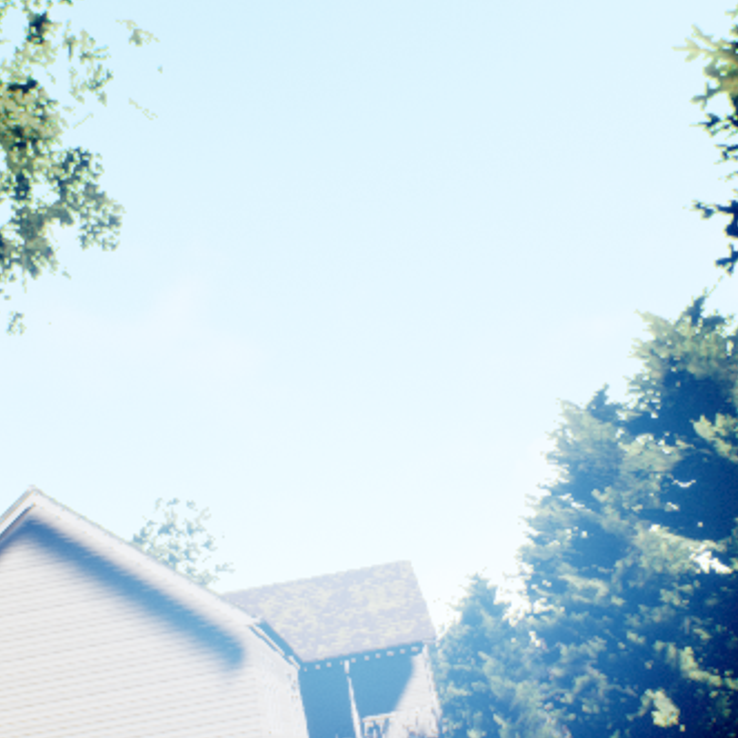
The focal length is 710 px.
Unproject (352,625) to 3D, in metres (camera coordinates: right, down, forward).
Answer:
(-0.68, 10.49, 27.36)

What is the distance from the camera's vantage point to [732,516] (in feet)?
39.1

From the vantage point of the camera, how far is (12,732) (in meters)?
15.6

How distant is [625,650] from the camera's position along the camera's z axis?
15683 millimetres

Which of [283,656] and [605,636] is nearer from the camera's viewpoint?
[605,636]

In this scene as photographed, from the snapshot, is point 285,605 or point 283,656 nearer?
point 283,656

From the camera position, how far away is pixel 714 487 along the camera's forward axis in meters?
12.0

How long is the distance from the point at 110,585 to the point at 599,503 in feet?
41.2

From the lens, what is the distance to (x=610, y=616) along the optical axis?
16.5 meters

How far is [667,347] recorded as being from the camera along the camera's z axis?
13499 mm

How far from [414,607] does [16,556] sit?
15912mm

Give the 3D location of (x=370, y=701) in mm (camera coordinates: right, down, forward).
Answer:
(42, 13595, 27063)

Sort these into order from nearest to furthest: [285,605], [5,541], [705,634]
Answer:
[705,634] < [5,541] < [285,605]

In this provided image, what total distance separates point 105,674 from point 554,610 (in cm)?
1304

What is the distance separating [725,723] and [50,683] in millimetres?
14760

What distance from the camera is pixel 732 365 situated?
1237 centimetres

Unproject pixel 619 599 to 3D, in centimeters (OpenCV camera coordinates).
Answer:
(563, 528, 1557)

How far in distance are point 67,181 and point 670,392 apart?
1848cm

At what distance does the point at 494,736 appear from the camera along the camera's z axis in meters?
35.0

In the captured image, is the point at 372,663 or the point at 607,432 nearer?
the point at 607,432

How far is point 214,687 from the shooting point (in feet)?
52.8

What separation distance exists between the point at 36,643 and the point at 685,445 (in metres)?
15.4

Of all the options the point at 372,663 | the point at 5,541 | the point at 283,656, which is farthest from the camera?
the point at 372,663
